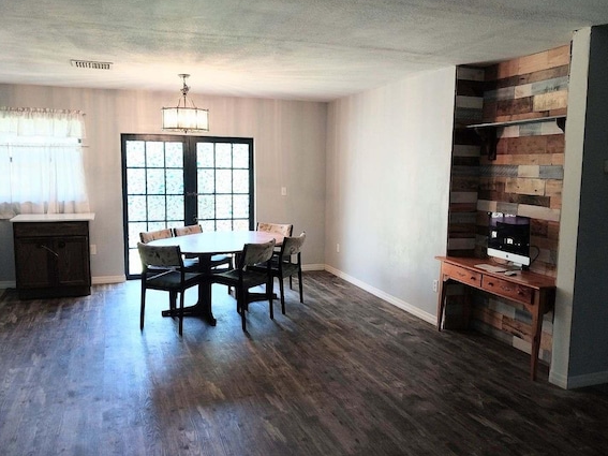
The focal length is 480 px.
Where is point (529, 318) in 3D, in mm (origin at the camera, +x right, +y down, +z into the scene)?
(1833, 732, 3944)

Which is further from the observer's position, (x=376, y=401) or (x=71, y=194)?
(x=71, y=194)

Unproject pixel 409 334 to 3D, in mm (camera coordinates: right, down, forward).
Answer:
(963, 972, 4452)

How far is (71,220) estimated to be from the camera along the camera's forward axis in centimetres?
538

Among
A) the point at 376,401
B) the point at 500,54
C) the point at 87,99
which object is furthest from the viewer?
the point at 87,99

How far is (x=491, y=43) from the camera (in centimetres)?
353

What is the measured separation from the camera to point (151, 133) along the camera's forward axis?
20.2 ft

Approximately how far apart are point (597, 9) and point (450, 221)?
214 centimetres

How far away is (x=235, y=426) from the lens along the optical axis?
2.87m

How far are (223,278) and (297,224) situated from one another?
252 cm

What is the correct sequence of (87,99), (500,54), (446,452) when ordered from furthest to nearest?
1. (87,99)
2. (500,54)
3. (446,452)

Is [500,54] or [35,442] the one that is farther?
[500,54]

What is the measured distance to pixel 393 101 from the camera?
5300mm

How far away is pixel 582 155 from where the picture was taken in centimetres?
318

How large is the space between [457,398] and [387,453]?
2.76ft

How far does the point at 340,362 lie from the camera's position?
3.82 meters

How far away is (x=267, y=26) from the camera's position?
316 cm

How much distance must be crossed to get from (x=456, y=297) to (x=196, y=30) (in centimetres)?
320

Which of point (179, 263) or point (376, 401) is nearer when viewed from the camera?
point (376, 401)

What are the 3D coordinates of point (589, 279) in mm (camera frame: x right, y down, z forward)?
(1957, 353, 3315)

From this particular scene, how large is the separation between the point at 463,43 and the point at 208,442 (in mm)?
3171

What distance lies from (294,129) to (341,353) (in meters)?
3.73

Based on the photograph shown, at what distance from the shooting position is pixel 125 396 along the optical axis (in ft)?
10.6
